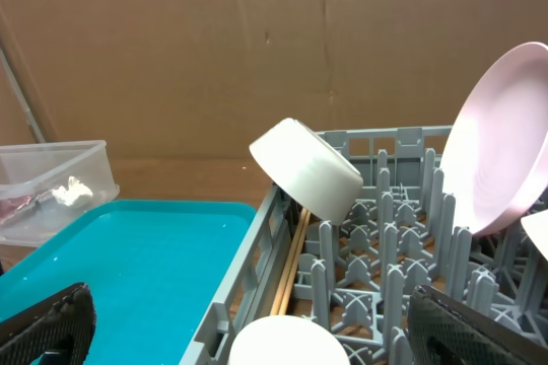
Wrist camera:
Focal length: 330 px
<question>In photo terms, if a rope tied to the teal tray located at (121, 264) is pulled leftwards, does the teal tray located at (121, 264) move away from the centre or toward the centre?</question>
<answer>Away from the centre</answer>
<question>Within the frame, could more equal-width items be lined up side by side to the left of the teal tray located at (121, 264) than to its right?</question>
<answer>No</answer>
